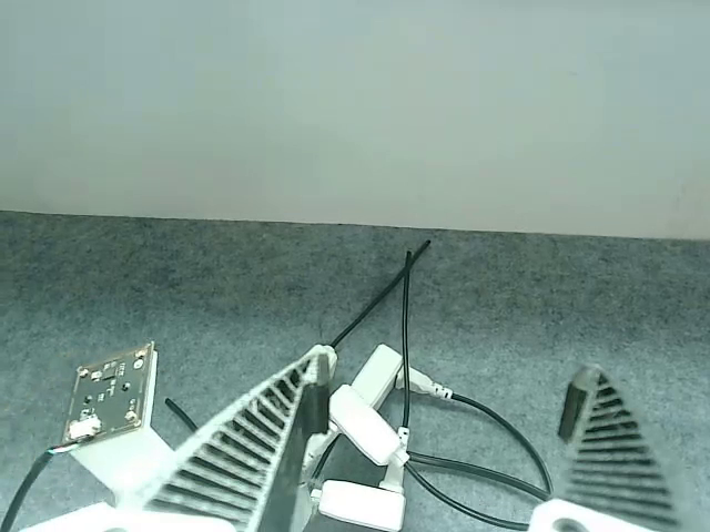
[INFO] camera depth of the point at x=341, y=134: 36.2cm
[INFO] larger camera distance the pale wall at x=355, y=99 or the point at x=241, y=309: the point at x=241, y=309
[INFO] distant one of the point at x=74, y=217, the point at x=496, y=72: the point at x=74, y=217
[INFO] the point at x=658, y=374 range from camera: 36.1cm
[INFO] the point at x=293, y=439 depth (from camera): 10.1cm
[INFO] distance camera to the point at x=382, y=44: 30.1cm
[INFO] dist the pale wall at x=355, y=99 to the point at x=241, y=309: 18.2cm
